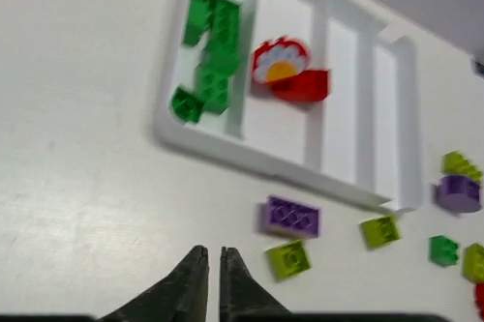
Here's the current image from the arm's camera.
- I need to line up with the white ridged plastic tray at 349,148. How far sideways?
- Best guess: 15.7 centimetres right.
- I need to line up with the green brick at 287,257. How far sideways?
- Best guess: 6.4 centimetres right.
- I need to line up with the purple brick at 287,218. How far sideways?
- Best guess: 6.5 centimetres right.
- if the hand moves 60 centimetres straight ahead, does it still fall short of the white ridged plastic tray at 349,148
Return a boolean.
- false
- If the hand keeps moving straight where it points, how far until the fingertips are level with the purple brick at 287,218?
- About 15.9 centimetres along the axis.
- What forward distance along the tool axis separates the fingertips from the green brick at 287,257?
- Around 12.2 centimetres to go.
